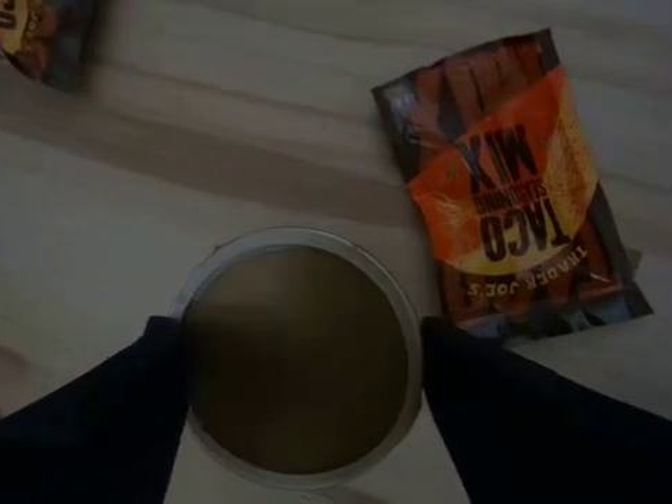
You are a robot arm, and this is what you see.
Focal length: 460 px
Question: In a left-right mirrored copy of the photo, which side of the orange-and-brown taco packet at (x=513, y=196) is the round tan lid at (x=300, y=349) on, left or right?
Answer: right

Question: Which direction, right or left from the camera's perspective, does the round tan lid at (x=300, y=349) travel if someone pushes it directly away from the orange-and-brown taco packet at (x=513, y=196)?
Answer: left

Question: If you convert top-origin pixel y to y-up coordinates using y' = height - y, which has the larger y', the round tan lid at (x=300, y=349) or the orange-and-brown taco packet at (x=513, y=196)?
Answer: the orange-and-brown taco packet

